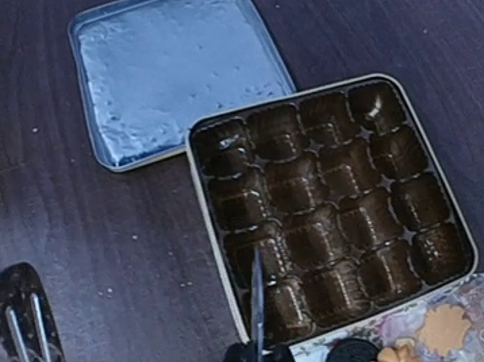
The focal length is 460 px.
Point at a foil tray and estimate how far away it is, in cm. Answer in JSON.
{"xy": [181, 53], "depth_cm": 44.0}
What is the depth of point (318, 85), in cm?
43.3
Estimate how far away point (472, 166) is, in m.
0.40
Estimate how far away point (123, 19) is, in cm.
45.8
